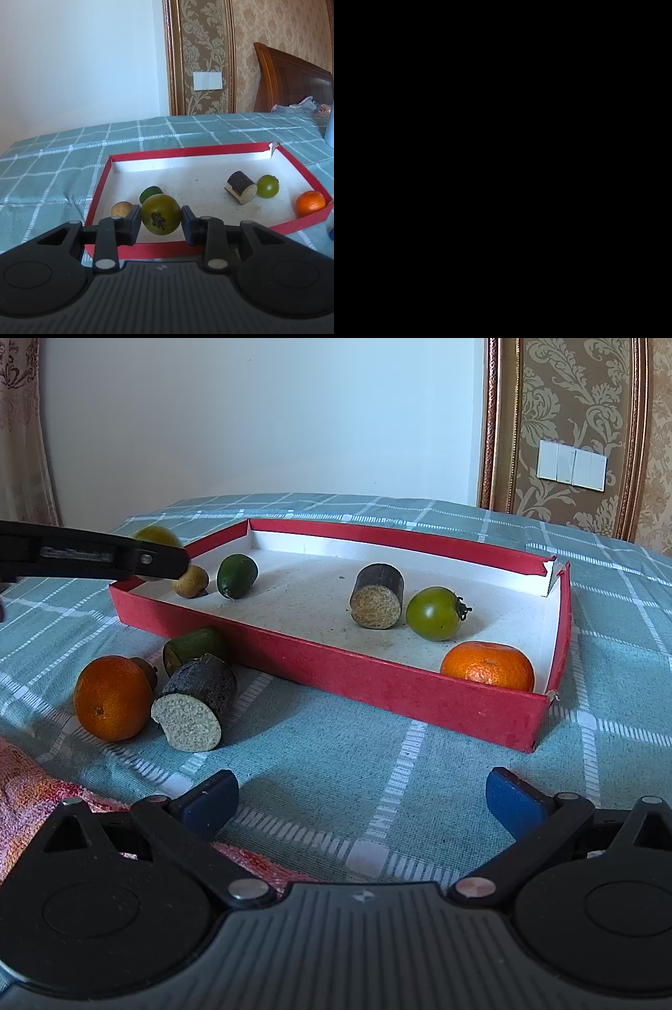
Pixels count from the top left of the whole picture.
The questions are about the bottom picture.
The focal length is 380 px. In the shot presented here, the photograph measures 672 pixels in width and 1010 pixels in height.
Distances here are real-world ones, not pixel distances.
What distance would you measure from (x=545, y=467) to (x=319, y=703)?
797 millimetres

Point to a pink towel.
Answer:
[5, 793]

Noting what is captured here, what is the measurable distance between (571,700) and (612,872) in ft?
0.543

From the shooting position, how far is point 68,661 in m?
0.249

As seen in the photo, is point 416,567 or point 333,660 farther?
point 416,567

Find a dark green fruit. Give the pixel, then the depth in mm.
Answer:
[236, 576], 287 mm

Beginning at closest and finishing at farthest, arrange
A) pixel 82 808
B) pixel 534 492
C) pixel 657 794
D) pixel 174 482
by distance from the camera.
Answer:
pixel 82 808 < pixel 657 794 < pixel 534 492 < pixel 174 482

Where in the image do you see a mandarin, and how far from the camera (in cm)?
[489,666], 16.2 cm

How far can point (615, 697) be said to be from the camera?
0.189m

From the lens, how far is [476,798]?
0.477 ft

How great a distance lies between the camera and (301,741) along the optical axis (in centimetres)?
17.8

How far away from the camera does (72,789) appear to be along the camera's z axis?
12.7 cm

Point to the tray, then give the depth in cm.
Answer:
[367, 675], 17.8 cm

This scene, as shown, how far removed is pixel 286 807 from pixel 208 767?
45mm

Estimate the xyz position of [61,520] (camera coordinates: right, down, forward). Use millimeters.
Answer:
(-909, -501, 958)

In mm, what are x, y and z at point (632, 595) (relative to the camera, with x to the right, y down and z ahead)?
(303, -84, 306)

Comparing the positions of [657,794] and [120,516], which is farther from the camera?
[120,516]

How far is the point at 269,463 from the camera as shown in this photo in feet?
2.733

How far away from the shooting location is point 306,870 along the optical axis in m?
0.125

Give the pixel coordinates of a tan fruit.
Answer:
(192, 581)

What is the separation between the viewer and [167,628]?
0.809ft

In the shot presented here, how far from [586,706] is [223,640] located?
0.688 feet
